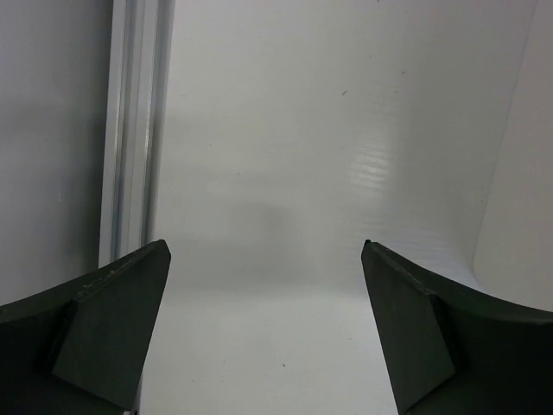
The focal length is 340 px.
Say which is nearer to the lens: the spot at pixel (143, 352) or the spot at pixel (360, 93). spot at pixel (143, 352)
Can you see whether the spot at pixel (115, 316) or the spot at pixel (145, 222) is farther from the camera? spot at pixel (145, 222)
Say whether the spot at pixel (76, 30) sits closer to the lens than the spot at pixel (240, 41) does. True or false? false
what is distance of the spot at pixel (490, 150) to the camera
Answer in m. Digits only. 0.231
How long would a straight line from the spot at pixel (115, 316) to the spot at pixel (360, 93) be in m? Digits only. 0.199
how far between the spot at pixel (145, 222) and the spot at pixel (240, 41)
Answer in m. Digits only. 0.147
